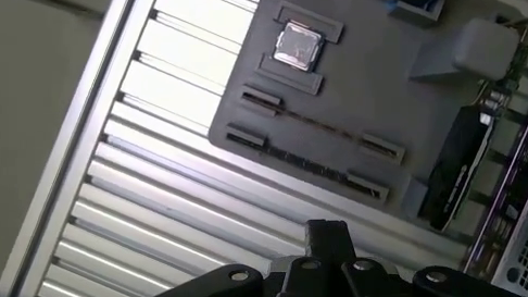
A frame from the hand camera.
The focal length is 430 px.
- the processor chip at column 299, row 45 width across: 3.4 centimetres
- distance from the processor chip at column 299, row 45 to the grey parts holder at column 344, row 123: 7.7 centimetres
- the grey parts holder at column 344, row 123 z-depth: 37.0 centimetres
